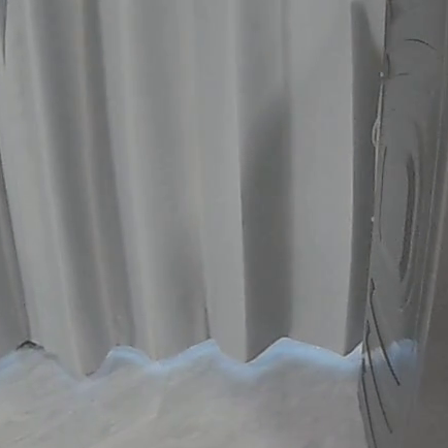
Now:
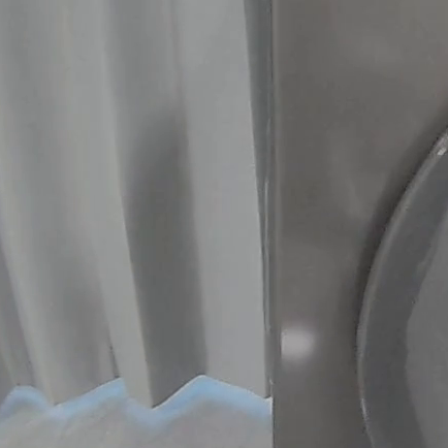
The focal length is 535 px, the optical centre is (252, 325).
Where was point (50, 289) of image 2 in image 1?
[162, 255]
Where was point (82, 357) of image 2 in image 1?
[182, 320]
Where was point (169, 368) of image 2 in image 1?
[263, 328]
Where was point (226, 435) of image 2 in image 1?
[312, 385]
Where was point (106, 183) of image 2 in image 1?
[226, 162]
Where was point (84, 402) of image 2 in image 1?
[179, 359]
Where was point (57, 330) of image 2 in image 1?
[164, 293]
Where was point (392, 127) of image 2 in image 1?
out of view
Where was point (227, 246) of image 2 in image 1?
[321, 221]
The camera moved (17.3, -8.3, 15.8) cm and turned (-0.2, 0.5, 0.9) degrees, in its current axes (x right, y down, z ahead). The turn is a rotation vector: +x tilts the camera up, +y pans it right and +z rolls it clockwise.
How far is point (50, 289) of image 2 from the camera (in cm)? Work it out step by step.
In image 1: (162, 255)
Lens distortion: too large to triangulate
Depth ~ 95.8 cm
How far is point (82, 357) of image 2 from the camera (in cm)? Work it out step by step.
In image 1: (182, 320)
Lens distortion: too large to triangulate
Depth ~ 105.7 cm
